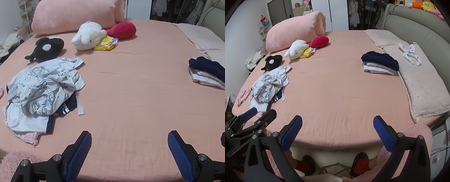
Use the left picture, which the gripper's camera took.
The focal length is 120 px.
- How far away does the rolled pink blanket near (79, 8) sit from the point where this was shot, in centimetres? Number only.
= 75.5
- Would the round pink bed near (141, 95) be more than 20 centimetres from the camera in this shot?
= yes
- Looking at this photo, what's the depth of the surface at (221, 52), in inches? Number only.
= 22.2
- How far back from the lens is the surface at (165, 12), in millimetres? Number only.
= 1688
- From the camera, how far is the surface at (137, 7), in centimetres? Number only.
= 171.1
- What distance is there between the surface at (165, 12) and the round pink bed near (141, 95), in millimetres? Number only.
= 2047
